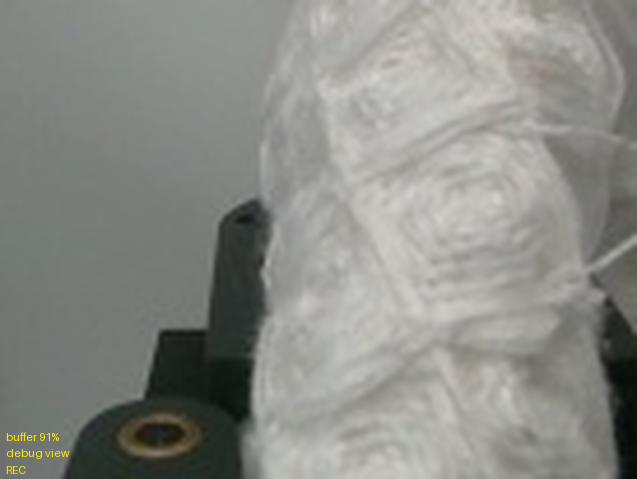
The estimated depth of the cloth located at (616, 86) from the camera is 7.7 cm.
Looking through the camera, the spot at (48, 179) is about 13.7 cm away.
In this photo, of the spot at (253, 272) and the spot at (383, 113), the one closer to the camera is the spot at (383, 113).
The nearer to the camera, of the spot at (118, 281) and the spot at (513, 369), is the spot at (513, 369).
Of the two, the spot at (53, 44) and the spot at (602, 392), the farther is the spot at (53, 44).
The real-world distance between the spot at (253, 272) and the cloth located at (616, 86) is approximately 3.8 cm.
